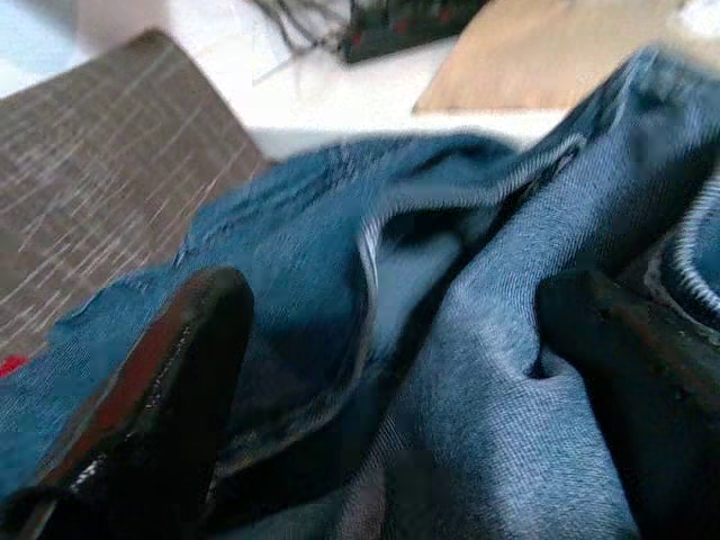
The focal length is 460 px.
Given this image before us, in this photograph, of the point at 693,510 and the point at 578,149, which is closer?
the point at 693,510

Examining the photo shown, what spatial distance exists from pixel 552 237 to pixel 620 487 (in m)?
0.052

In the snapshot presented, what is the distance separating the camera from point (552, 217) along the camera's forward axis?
104 millimetres

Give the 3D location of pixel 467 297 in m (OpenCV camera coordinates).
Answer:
(0.022, 0.007, 0.095)

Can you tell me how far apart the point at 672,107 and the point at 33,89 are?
378 millimetres

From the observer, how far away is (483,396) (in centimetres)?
7.7

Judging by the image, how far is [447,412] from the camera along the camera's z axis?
0.081 metres

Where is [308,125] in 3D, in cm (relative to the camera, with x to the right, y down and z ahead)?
(-5.5, -15.0, 49.1)

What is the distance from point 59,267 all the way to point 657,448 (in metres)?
0.327

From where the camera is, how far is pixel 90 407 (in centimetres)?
6.2

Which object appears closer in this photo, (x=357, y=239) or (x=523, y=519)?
(x=523, y=519)

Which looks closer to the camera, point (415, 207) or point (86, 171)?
point (415, 207)

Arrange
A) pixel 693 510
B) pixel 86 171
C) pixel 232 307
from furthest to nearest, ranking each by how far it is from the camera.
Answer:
pixel 86 171, pixel 232 307, pixel 693 510

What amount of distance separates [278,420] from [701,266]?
0.299 ft

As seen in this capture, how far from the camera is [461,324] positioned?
90 mm

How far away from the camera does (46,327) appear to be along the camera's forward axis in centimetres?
28.1

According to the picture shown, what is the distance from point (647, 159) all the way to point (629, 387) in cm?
5.7

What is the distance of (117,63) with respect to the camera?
35.5 cm

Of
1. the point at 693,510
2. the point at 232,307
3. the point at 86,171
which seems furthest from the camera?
the point at 86,171

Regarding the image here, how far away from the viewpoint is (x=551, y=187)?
109 mm

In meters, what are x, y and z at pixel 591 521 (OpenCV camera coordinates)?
(0.034, 0.038, 0.066)

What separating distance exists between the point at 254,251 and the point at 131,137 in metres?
0.265

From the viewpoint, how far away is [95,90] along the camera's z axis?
13.29 inches
